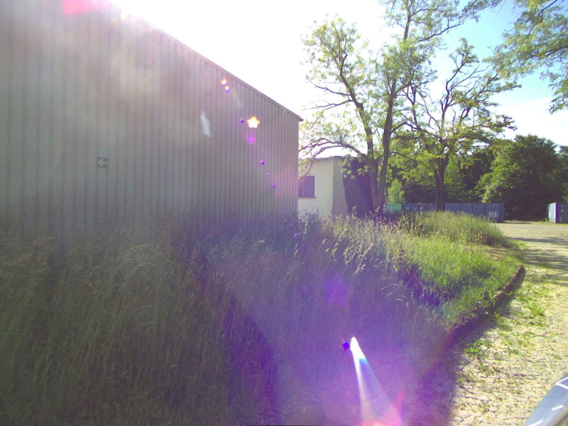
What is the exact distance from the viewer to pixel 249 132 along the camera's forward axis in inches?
381

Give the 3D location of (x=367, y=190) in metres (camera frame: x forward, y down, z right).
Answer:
(26.44, -1.65, 6.29)

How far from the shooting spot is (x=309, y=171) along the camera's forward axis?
22.9 m

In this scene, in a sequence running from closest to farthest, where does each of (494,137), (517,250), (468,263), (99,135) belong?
1. (99,135)
2. (468,263)
3. (517,250)
4. (494,137)

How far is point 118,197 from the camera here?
257 inches

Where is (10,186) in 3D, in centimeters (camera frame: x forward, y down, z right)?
(512, -38, -399)

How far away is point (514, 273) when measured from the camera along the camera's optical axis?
851cm

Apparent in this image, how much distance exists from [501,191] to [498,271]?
199ft

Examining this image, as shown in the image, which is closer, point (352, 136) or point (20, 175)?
point (20, 175)

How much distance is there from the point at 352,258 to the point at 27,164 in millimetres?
5357

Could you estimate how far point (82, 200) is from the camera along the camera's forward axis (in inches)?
235

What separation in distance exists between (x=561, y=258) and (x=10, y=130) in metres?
15.3

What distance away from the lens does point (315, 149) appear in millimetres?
20228

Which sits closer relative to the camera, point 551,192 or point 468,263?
point 468,263

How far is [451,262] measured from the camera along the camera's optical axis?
6.89 meters

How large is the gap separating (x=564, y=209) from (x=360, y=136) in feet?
124

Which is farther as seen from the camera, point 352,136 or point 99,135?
point 352,136

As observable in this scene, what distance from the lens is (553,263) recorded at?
10988mm

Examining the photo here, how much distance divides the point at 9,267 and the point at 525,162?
6963 cm

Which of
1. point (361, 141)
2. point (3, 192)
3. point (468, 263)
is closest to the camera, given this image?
point (3, 192)

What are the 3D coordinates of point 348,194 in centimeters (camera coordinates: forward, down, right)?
(2387, -123, 440)

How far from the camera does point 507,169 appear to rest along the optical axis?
58.0 metres

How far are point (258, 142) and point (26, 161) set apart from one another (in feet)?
19.1
